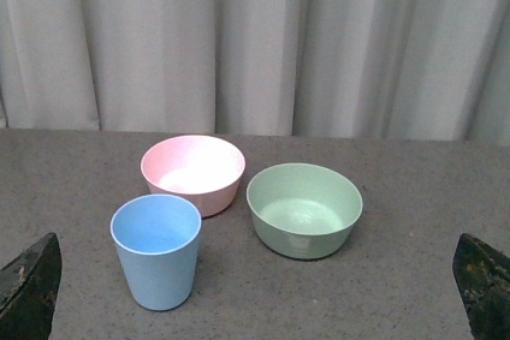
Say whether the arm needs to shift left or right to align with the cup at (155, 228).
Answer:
left
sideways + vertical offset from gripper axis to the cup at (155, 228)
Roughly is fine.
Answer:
left by 6 centimeters, then down by 23 centimeters
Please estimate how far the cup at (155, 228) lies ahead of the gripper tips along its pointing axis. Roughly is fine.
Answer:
approx. 27 centimeters
